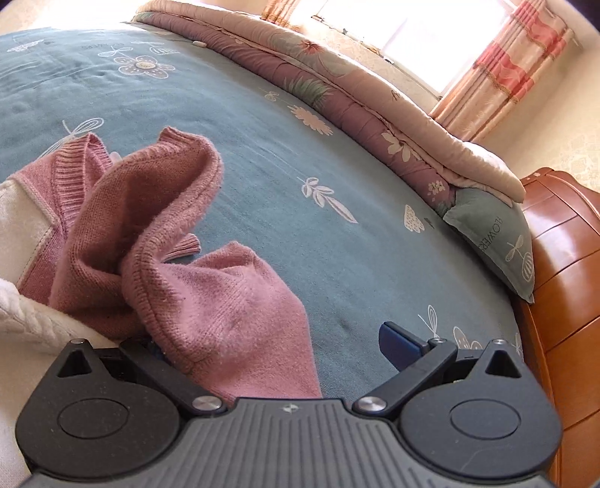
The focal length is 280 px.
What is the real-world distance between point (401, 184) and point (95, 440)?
0.88 meters

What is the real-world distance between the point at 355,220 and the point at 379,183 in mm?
259

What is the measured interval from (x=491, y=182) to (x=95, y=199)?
1025 mm

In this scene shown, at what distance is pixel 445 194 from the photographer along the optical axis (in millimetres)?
801

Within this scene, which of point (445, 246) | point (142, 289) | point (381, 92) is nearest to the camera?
point (142, 289)

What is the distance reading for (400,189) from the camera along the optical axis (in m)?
0.75

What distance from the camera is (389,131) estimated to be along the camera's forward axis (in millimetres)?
814

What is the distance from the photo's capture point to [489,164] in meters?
0.73

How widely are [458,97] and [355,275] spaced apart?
225.1 centimetres

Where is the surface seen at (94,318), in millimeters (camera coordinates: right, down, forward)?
(-86, 27, 99)

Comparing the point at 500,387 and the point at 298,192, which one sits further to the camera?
the point at 298,192

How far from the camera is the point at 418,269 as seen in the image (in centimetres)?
49.0

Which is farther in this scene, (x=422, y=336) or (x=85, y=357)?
(x=422, y=336)

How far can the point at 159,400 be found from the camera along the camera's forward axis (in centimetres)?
5.3

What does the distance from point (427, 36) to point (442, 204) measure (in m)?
2.12

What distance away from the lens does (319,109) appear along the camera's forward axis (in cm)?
83.4

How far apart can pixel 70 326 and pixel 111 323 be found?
0.02 metres

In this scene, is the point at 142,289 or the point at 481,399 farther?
the point at 142,289

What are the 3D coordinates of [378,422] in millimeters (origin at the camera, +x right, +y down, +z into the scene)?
(19, 34, 49)

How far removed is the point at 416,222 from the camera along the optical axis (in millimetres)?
636

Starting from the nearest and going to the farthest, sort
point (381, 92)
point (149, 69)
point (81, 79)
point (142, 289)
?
point (142, 289)
point (81, 79)
point (149, 69)
point (381, 92)

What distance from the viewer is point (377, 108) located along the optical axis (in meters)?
0.79

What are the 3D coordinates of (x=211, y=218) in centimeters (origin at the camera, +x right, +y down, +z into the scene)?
(-9.1, -4.6, 31.3)
